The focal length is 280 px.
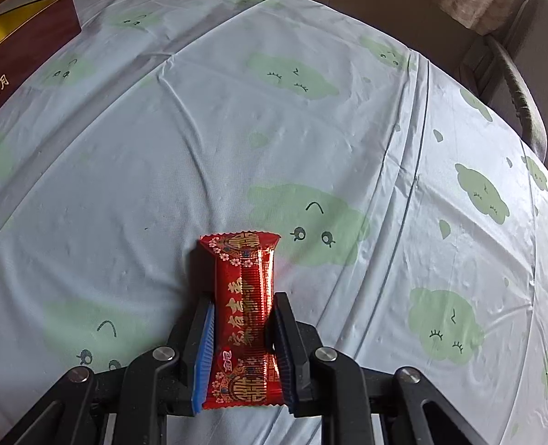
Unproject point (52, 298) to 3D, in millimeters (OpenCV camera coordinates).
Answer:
(-104, 37, 100)

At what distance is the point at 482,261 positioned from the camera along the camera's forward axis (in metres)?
0.159

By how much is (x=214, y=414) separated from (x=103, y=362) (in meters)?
0.054

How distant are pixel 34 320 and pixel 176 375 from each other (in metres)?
0.089

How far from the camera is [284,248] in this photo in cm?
13.6

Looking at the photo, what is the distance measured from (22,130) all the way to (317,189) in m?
0.212

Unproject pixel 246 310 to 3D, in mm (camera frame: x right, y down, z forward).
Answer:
(-11, 35, 108)

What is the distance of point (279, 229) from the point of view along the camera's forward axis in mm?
139

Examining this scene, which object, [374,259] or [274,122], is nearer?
[374,259]

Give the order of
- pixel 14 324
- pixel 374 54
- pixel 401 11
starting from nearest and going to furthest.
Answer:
pixel 14 324 < pixel 374 54 < pixel 401 11

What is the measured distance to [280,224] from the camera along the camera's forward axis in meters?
0.141

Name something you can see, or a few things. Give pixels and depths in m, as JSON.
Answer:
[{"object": "small red snack bar", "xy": [243, 309], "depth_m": 0.109}, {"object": "tablecloth", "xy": [202, 134], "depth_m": 0.154}]

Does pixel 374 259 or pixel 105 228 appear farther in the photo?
pixel 374 259

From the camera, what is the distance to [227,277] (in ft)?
0.368

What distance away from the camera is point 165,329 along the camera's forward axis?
0.109 m

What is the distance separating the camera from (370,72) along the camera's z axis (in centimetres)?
21.6

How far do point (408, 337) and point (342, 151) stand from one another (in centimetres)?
11.6

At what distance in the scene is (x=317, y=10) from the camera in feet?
0.853
